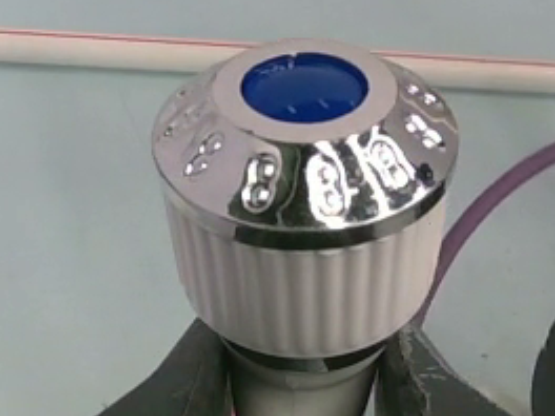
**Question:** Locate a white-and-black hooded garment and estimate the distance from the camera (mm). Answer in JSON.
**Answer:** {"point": null, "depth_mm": null}

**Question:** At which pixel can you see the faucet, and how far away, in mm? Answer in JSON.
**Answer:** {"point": [307, 171], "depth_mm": 99}

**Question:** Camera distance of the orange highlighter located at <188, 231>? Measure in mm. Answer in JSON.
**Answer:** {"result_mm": null}

